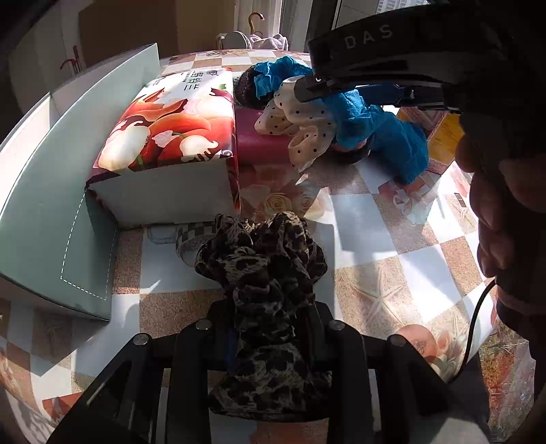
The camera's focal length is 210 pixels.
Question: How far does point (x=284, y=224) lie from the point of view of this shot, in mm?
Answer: 102mm.

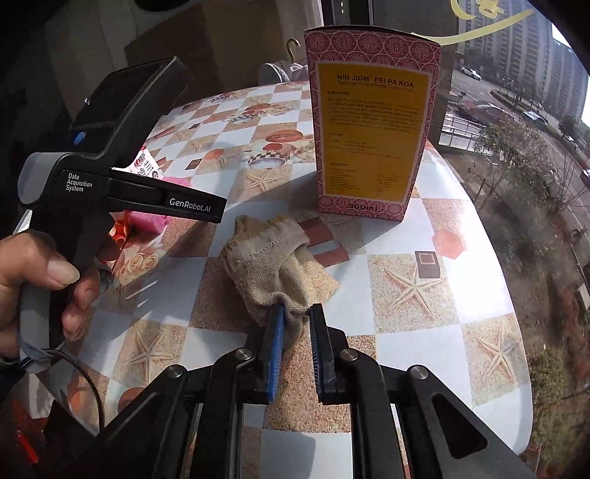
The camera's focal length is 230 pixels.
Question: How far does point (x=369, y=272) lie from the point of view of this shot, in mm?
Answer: 162mm.

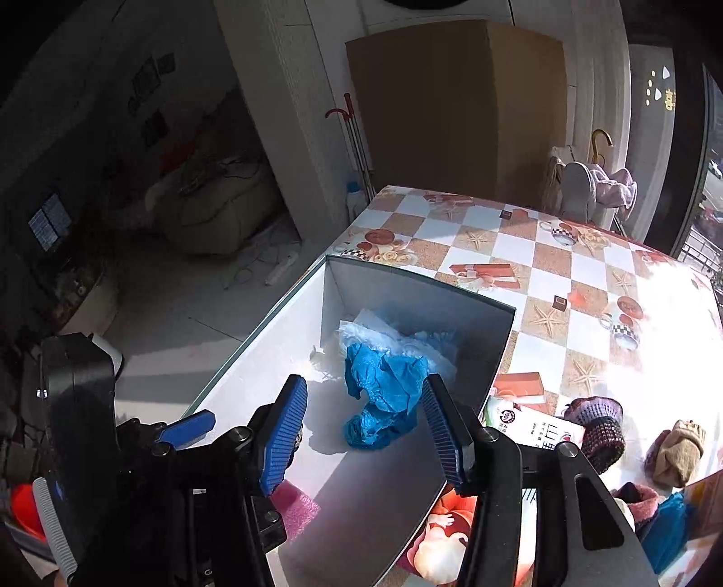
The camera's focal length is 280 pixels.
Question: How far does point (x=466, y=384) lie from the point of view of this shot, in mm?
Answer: 266mm.

